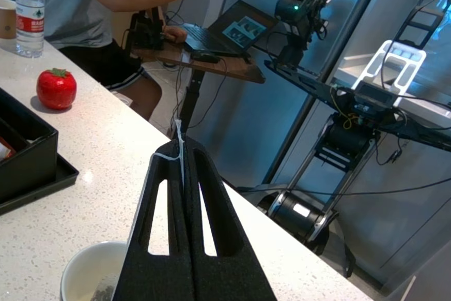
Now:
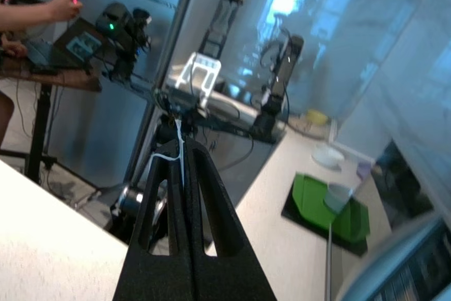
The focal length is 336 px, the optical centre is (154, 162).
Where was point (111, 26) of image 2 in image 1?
[296, 7]
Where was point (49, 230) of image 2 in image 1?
[264, 255]
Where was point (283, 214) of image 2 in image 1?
out of view
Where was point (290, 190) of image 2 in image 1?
out of view
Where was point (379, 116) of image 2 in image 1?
out of view
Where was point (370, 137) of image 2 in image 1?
out of view
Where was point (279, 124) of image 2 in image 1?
out of view
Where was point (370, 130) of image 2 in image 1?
out of view
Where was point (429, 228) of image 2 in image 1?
out of view
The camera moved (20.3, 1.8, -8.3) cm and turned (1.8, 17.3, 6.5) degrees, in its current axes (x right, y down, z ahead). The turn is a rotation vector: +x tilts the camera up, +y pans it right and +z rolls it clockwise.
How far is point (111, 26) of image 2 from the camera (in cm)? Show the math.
In image 1: (296, 7)
Lens distortion: small
Corrected for the turn = (296, 7) rotated by (-1.8, -17.3, -6.5) degrees = (170, 21)
Disparity in x = 170 - 111 = 59 px
Pixels from centre = 170 - 154 = 16 px
Depth = (focal length × move right - pixels from centre × move ahead) / disparity = (336 × 20.3 - 16 × (-8.3)) / 59 = (6820.8 - (-132.8)) / 59 = 6953.6 / 59 = 117.9 cm
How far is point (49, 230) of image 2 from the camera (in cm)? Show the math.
In image 1: (264, 255)
Lens distortion: small
Corrected for the turn = (264, 255) rotated by (-1.8, -17.3, -6.5) degrees = (169, 254)
Disparity in x = 169 - 49 = 120 px
Pixels from centre = 169 - 154 = 15 px
Depth = (focal length × move right - pixels from centre × move ahead) / disparity = (336 × 20.3 - 15 × (-8.3)) / 120 = (6820.8 - (-124.5)) / 120 = 6945.3 / 120 = 57.9 cm
